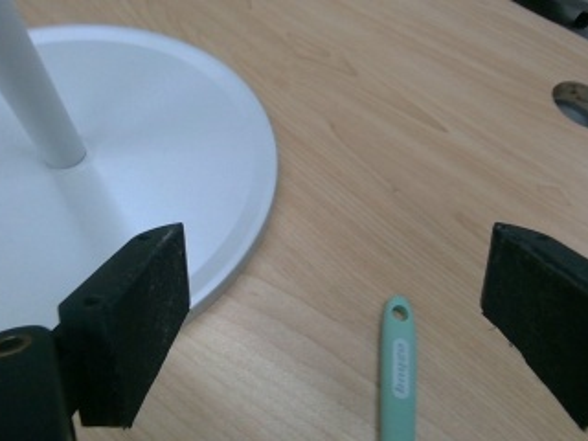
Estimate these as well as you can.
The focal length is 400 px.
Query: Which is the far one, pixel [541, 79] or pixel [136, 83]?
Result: pixel [541, 79]
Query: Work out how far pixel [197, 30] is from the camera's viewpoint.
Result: 11in
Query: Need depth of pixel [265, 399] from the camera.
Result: 6in
